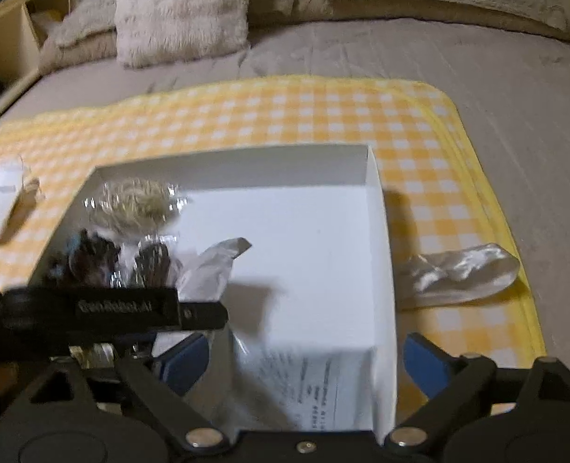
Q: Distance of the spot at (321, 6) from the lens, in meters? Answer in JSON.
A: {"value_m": 0.724}
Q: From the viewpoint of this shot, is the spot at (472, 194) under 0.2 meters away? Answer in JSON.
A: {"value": false}
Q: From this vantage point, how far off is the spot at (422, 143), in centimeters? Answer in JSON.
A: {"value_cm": 39.0}
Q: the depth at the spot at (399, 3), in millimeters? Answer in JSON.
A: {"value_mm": 689}
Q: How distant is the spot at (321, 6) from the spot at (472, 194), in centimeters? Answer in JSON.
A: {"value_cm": 65.9}
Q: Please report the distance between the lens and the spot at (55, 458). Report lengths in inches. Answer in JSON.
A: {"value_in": 1.6}
